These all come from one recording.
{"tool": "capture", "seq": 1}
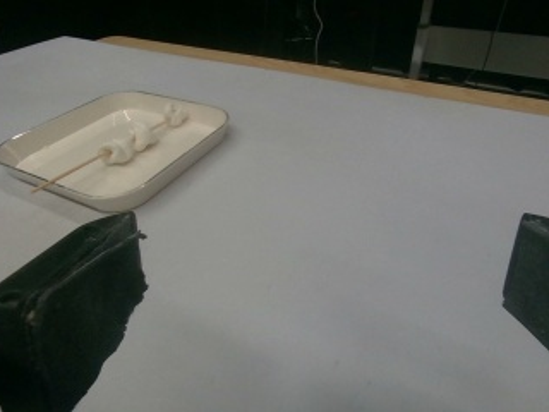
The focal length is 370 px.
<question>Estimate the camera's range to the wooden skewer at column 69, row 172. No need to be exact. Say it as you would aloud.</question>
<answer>two hundred ninety-eight millimetres</answer>
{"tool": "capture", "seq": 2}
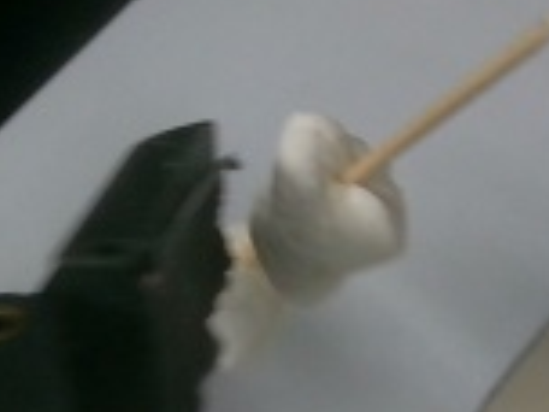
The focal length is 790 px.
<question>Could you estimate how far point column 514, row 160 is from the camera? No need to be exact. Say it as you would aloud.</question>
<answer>two hundred thirty-eight millimetres</answer>
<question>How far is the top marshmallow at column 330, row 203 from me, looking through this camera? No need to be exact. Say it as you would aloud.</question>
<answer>one hundred nine millimetres</answer>
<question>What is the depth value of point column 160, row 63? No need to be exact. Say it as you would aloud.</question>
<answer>three hundred eighty-five millimetres</answer>
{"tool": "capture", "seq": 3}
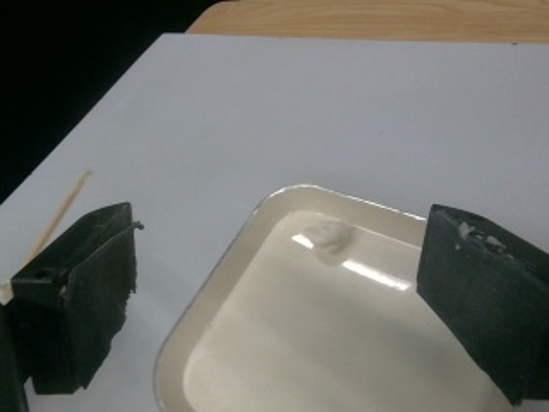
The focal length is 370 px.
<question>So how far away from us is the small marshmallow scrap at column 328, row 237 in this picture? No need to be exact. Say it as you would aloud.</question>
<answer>two hundred twenty-seven millimetres</answer>
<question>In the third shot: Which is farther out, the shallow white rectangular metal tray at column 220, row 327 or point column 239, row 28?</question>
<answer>point column 239, row 28</answer>
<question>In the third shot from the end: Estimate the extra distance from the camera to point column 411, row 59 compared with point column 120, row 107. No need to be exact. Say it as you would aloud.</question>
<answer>one thousand two hundred eighty-four millimetres</answer>
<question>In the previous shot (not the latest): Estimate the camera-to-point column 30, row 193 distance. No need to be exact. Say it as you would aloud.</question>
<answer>three hundred eighty-three millimetres</answer>
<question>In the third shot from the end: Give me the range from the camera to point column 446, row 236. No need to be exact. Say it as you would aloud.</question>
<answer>two hundred thirty-two millimetres</answer>
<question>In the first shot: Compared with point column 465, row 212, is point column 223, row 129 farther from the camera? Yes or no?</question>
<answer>yes</answer>
